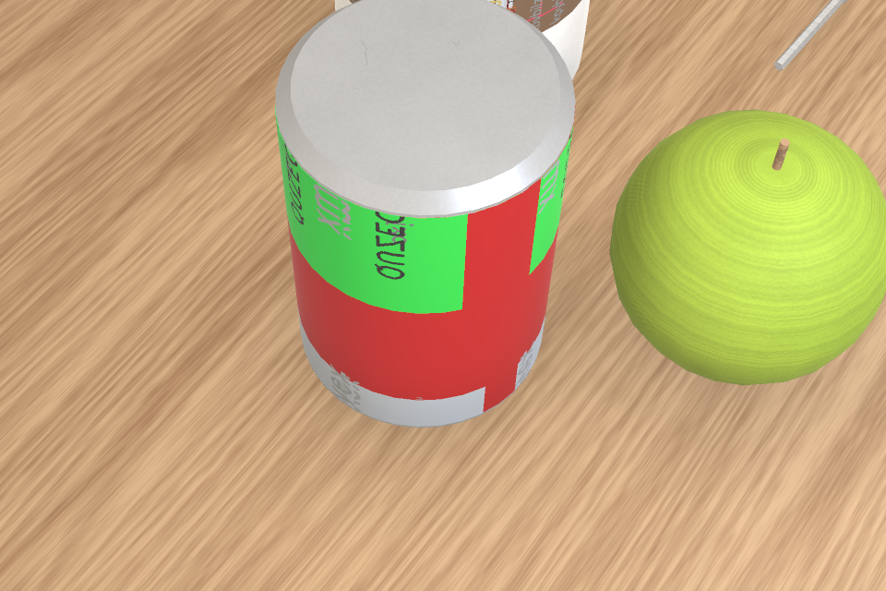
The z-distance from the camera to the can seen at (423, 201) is 33 cm.
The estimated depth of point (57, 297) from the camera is 44 cm.
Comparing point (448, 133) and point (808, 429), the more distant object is point (808, 429).
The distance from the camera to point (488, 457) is 41 cm.
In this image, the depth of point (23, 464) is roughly 41 cm.
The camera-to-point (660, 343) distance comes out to 40 cm.
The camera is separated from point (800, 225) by 37 cm.
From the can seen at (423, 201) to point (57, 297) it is 16 cm.
